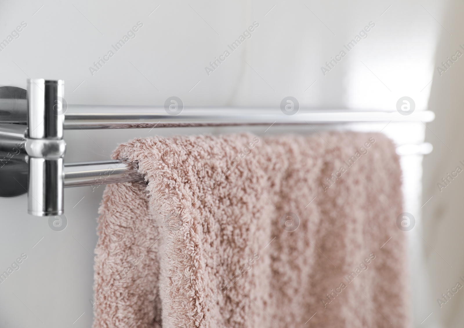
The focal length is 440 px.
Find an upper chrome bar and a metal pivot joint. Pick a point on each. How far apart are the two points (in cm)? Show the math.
Upper chrome bar: at (217, 116), depth ≈ 33.0 cm
Metal pivot joint: at (45, 147), depth ≈ 26.1 cm
Gap across the image ≈ 10.2 cm
Depth gap = 33.0 − 26.1 = 6.9 cm
Straight-line distance = √(gap across the image² + depth gap²) = √(10.2² + 6.9²) = 12.3 cm
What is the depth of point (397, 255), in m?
0.470
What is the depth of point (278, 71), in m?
0.446
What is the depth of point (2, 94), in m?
0.306
